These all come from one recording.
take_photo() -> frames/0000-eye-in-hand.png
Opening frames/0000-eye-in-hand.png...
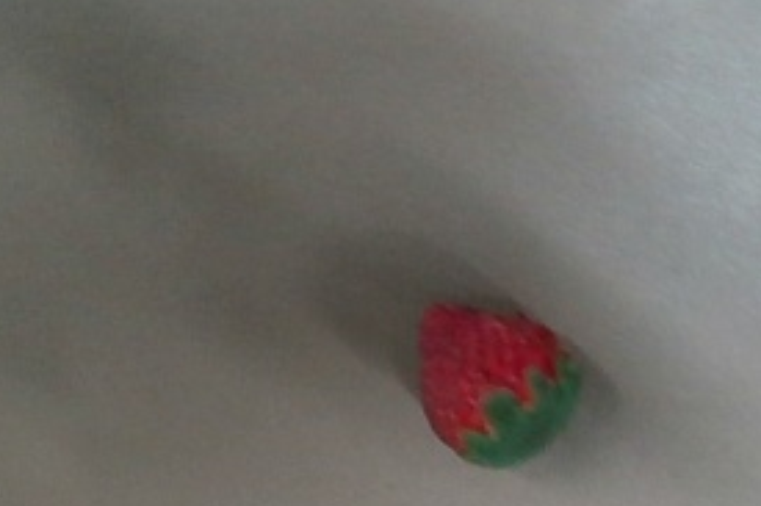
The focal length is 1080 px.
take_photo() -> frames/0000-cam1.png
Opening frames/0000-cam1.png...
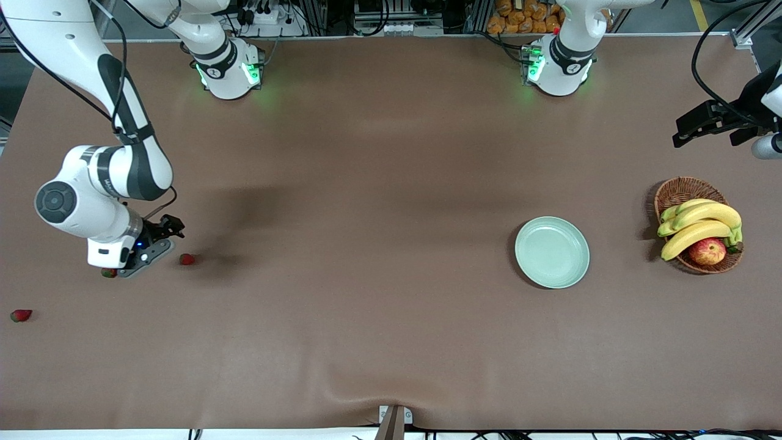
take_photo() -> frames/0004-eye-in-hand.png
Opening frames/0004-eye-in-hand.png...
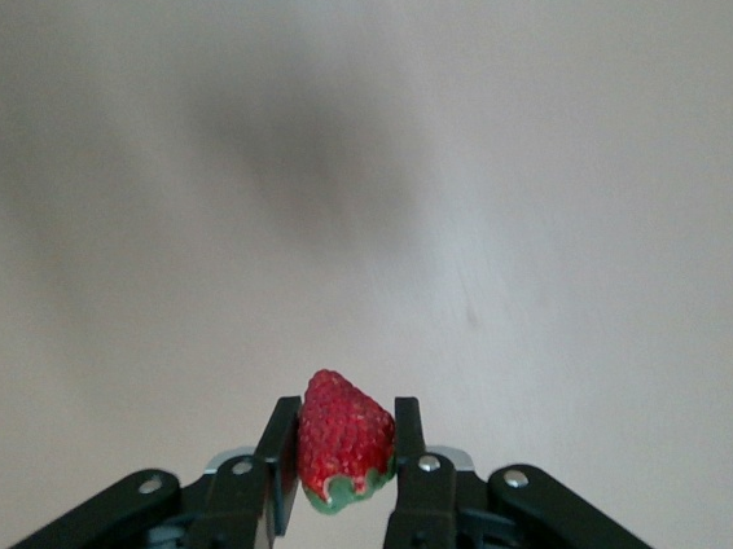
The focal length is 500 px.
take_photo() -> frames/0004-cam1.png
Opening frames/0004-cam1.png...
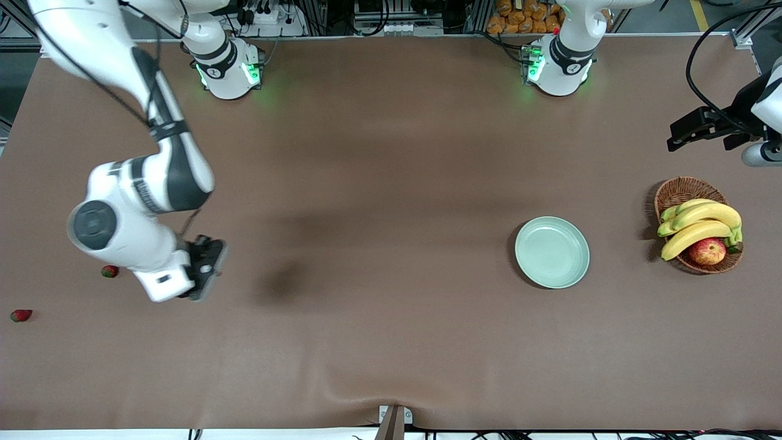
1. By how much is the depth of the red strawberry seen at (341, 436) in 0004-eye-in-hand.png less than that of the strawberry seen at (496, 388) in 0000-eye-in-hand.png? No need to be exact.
0.08 metres.
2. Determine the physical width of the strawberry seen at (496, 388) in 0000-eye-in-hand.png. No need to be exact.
Approx. 0.03 metres.
